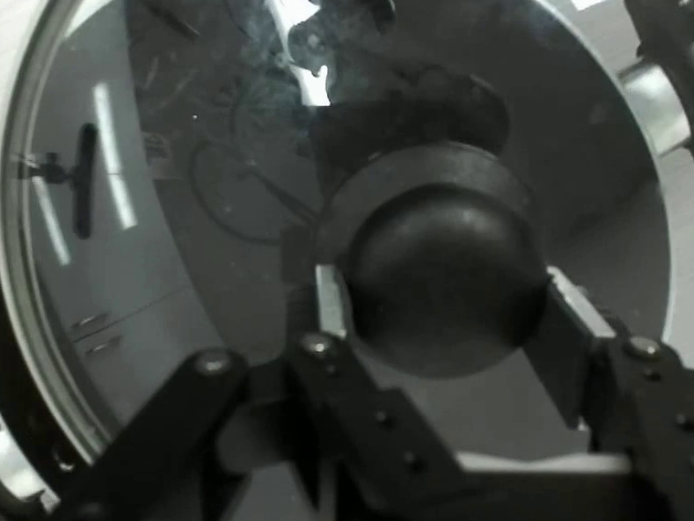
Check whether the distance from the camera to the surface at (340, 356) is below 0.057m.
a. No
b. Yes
a. No
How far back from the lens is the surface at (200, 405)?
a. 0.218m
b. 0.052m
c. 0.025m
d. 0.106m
d. 0.106m
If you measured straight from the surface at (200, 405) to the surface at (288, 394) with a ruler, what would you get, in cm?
1.9cm
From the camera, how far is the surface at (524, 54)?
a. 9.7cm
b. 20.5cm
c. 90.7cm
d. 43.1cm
b. 20.5cm
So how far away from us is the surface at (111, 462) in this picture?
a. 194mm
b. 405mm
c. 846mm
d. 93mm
d. 93mm
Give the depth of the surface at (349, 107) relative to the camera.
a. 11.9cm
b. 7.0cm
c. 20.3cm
c. 20.3cm
